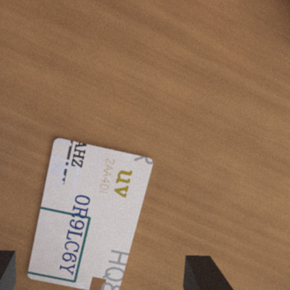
- the card at (x=88, y=216) offset left or right of the jaws: left by 8mm
- approach-axis distance from the jaw tips to the card at (x=88, y=216): 51mm
